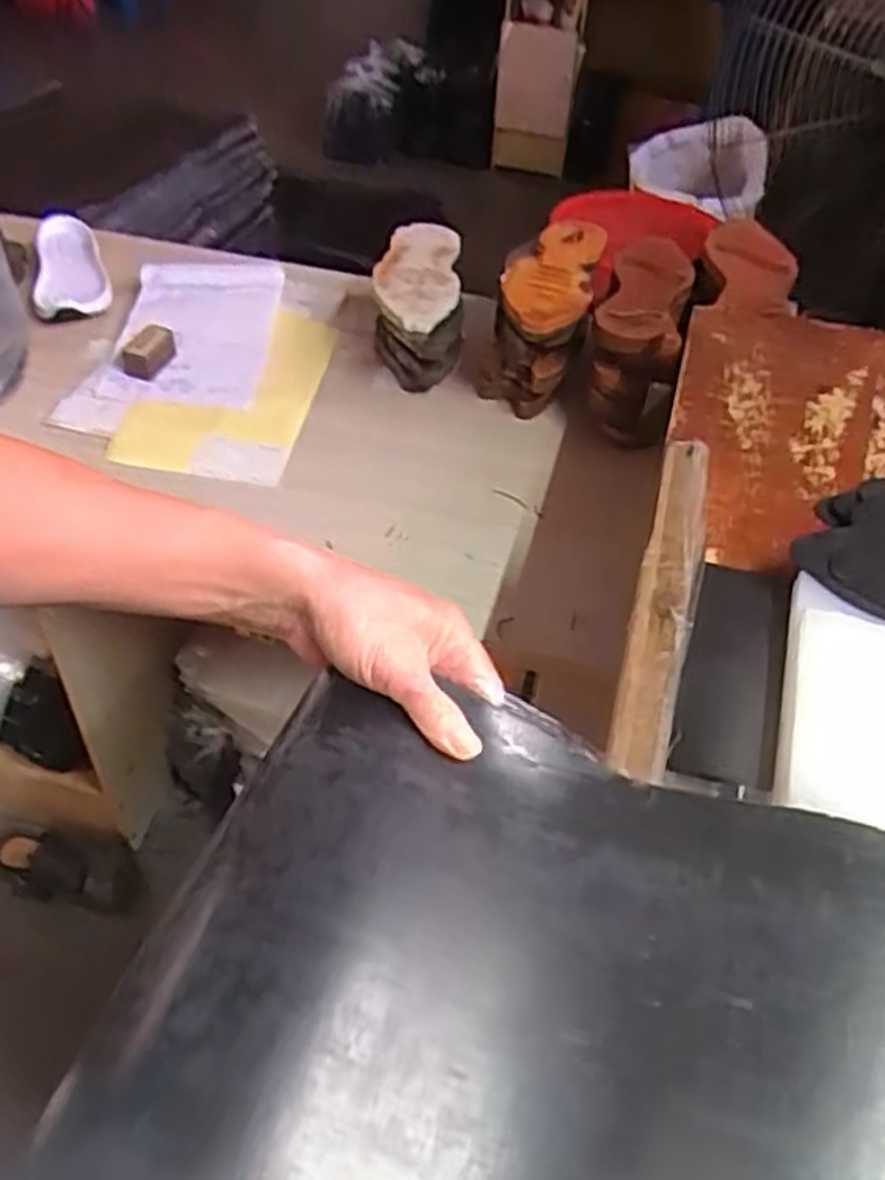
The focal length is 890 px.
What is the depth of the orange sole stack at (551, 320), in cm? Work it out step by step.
Opposite edges: (564, 221), (517, 417)
True size ~ 26.8 cm
Size in pixels = sqrt((564 - 517)**2 + (417 - 221)**2) = 202 px
Distance = focal length * true size / size in pixels = 890 * 26.8 / 202 = 118.1 cm
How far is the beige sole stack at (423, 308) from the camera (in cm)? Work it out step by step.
Opposite edges: (414, 222), (420, 393)
True size ~ 22.8 cm
Size in pixels = sqrt((420 - 414)**2 + (393 - 222)**2) = 171 px
Distance = focal length * true size / size in pixels = 890 * 22.8 / 171 = 118.7 cm
